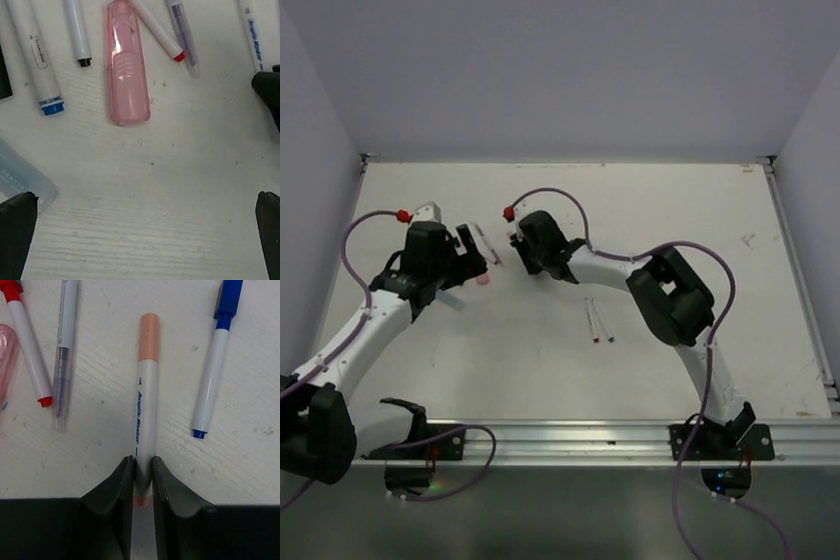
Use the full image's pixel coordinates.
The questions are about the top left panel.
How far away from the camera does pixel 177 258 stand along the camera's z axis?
285mm

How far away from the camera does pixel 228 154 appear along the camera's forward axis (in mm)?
292

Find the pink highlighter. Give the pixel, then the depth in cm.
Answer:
[128, 64], 25.3 cm

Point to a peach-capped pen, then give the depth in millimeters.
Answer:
(247, 13), 288 millimeters

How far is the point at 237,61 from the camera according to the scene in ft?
0.950

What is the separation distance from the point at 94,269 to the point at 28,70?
144mm

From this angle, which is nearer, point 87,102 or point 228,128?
point 87,102

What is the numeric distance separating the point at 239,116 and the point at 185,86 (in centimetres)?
5.1

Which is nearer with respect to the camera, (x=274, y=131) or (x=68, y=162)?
(x=68, y=162)

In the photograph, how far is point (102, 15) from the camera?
25.9cm

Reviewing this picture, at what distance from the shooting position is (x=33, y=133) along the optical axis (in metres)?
0.251

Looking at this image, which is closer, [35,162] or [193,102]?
[35,162]

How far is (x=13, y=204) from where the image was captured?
0.126 m

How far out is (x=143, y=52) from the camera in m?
0.269

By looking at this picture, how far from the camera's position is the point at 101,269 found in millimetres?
269

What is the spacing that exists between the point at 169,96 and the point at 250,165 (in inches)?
3.51

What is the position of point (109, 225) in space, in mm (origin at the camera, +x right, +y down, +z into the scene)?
(-21, 61, 269)

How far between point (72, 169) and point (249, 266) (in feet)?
0.548

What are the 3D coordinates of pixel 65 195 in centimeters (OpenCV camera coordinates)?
(-5.0, 3.7, 25.9)
